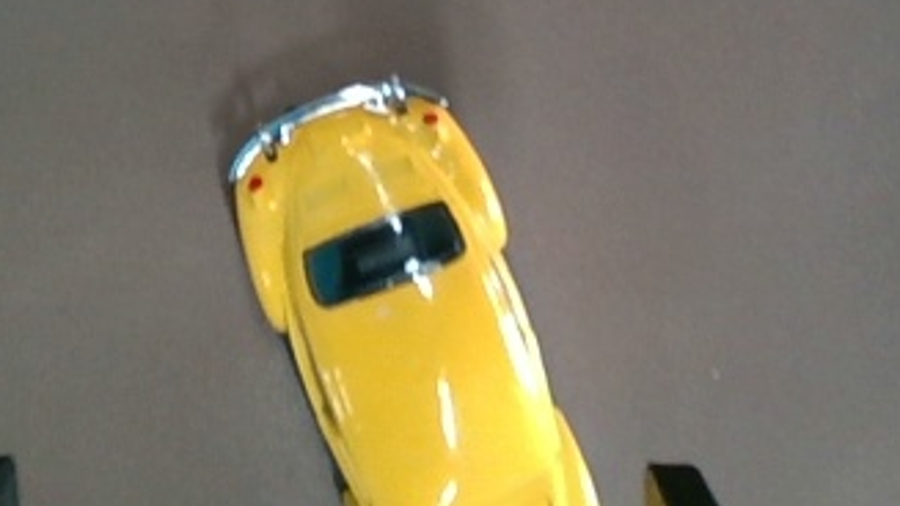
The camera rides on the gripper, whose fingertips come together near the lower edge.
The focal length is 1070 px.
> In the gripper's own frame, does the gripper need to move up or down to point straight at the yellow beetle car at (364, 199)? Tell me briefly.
Go up.
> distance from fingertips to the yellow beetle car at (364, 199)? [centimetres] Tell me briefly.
Close to 4.6 centimeters.
